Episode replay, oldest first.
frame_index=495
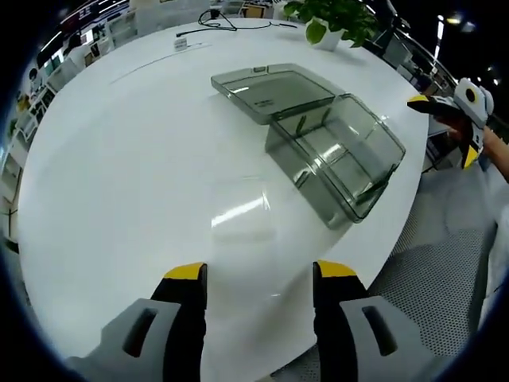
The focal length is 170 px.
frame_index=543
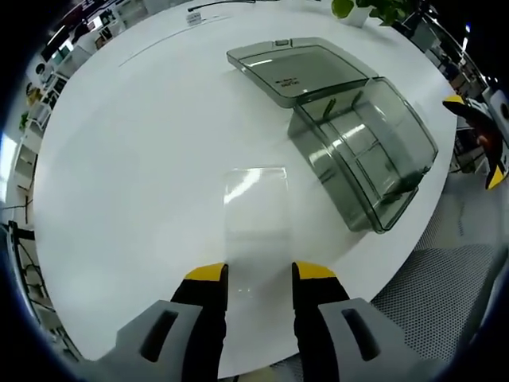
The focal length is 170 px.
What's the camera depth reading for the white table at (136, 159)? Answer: About 0.145 metres.
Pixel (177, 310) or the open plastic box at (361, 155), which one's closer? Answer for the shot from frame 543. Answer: That's pixel (177, 310).
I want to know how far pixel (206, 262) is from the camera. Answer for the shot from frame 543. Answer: Approximately 0.125 metres.
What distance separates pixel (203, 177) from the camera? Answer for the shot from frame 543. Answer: Around 0.142 metres.
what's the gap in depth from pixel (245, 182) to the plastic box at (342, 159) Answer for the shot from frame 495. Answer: Roughly 0.030 metres.
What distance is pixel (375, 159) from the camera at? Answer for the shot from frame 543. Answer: Somewhere near 0.151 metres.
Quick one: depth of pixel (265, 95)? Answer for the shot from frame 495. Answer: Its depth is about 0.182 metres.
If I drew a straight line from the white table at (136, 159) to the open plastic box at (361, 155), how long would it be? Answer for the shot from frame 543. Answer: 0.243 metres
